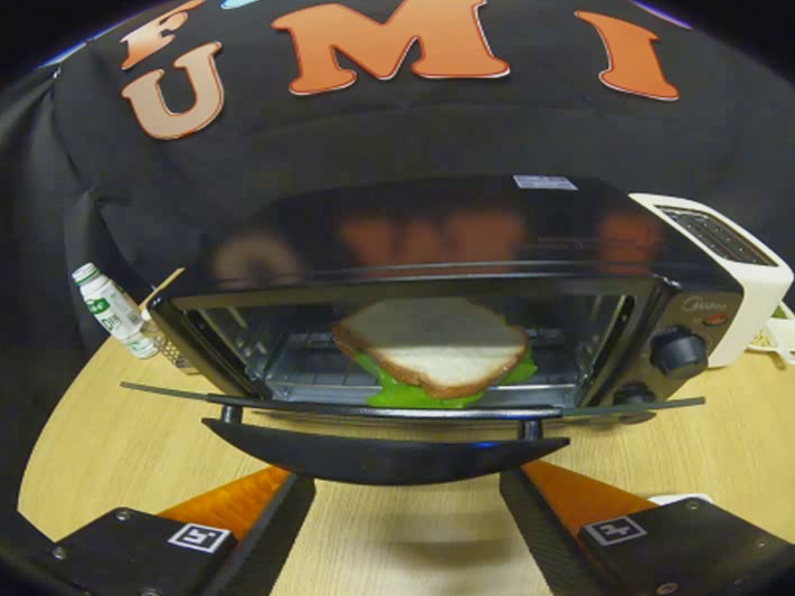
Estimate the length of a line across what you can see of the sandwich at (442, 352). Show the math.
True size: about 15.0 cm
Edge pixels: (344, 352), (530, 352)
Size in pixels = 530 - 344 = 186 px
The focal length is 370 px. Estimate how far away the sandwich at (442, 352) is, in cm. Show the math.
Distance from the camera = focal length * true size / size in pixels = 370 * 15.0 / 186 = 29.8 cm
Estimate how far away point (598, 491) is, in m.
0.102
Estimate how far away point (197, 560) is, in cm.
6.1
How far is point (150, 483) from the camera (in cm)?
33.4
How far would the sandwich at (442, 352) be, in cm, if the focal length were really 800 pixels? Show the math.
Distance from the camera = focal length * true size / size in pixels = 800 * 15.0 / 186 = 64.5 cm
